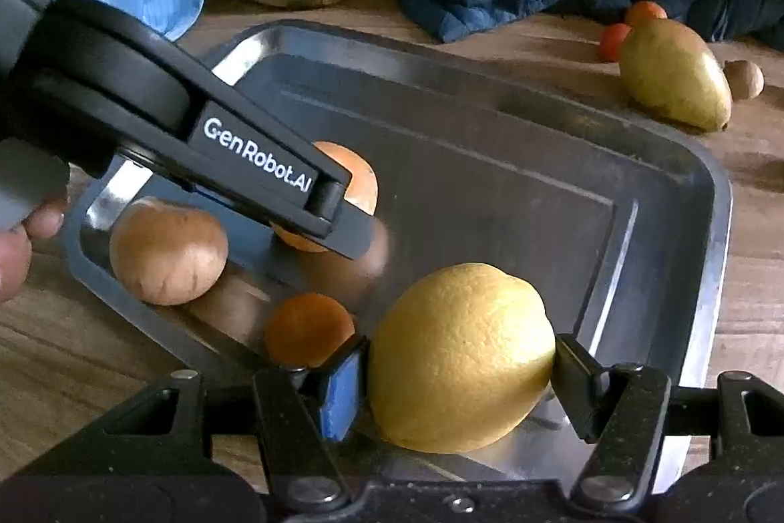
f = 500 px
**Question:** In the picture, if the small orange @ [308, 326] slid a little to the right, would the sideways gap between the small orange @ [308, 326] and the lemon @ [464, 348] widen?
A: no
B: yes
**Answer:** A

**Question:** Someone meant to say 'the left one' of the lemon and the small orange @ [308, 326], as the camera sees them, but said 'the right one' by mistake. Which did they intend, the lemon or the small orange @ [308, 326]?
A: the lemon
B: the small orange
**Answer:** B

